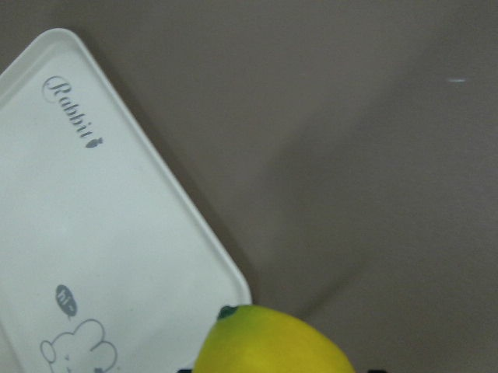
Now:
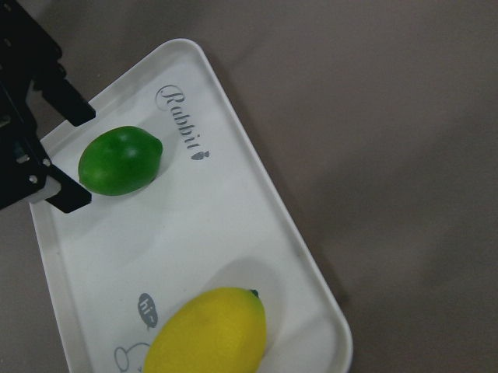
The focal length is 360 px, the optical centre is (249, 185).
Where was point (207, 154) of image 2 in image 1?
[100, 140]
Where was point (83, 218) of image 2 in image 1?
out of view
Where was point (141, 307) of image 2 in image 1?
[59, 298]
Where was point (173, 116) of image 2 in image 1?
[63, 107]
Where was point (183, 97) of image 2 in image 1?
[69, 87]
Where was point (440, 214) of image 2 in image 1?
[310, 166]
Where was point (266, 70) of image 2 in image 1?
[146, 51]
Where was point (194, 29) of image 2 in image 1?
[72, 17]
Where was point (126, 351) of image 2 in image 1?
[51, 343]
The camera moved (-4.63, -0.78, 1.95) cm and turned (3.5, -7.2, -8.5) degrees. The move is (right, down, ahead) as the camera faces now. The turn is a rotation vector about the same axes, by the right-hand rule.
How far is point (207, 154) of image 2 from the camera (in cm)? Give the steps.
Same point in image 1: (100, 140)
Lens distortion: small
With the camera's turn undone = (100, 140) rotated by (-3.5, 7.2, 8.5) degrees = (158, 146)
Parallax in x = 158 - 207 = -49 px
Pixels from centre = 158 - 249 = -91 px
Depth = (focal length * move right - pixels from centre * move ahead) / parallax = (360 * (-4.63) - (-91) * 1.95) / (-49) = (-1666.8 - (-177.45)) / (-49) = -1489.35 / (-49) = 30.4 cm
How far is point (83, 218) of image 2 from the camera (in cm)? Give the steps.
Same point in image 1: out of view, so can't triangulate
Estimated depth: about 33.9 cm
